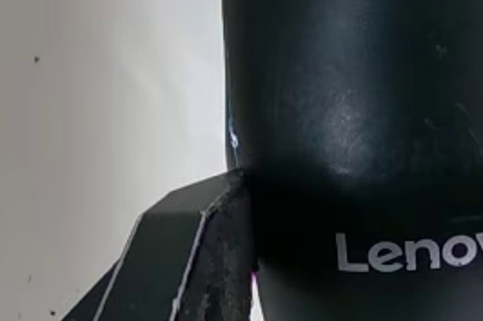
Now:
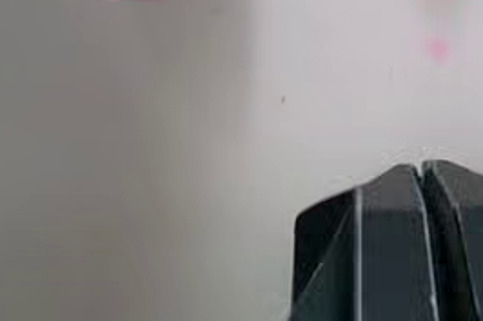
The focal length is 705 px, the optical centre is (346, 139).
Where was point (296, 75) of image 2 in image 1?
out of view
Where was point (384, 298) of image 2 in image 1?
on the gripper
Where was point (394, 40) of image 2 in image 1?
out of view
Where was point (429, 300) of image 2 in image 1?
on the gripper
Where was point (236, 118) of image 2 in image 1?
out of view
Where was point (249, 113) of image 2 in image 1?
out of view
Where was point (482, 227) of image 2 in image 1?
on the gripper
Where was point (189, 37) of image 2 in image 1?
out of view
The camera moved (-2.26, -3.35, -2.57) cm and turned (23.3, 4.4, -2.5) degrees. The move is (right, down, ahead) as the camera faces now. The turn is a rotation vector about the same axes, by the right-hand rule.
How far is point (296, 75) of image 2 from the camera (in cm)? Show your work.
Same point in image 1: out of view, so can't triangulate
Depth: about 19.2 cm
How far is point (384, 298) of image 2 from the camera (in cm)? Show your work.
Same point in image 1: it moves with the camera, so can't triangulate
Depth: about 6.3 cm
